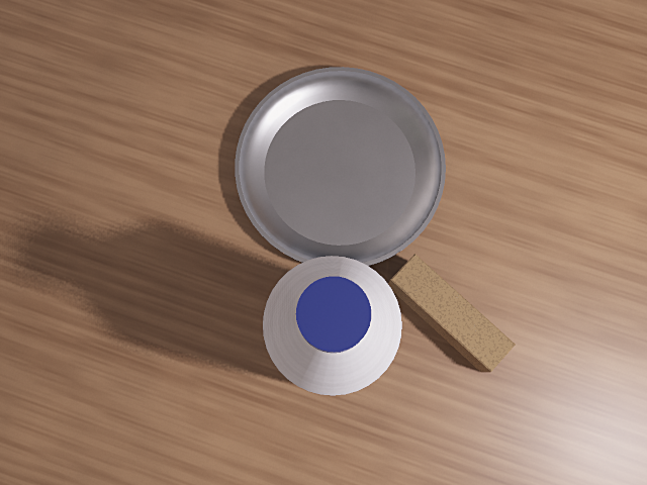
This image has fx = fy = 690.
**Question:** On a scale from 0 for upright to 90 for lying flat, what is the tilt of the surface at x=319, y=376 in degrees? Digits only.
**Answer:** 29

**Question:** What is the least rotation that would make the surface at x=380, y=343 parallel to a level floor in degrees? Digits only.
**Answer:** 61

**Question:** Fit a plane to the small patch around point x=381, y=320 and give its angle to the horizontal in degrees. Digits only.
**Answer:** 61

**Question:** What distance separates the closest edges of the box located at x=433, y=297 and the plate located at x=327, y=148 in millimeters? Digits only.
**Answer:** 7

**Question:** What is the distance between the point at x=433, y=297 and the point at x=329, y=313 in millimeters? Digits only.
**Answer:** 165

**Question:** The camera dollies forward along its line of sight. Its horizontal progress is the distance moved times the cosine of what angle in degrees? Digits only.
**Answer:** 79

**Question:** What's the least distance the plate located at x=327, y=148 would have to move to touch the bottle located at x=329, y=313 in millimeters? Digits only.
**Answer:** 11

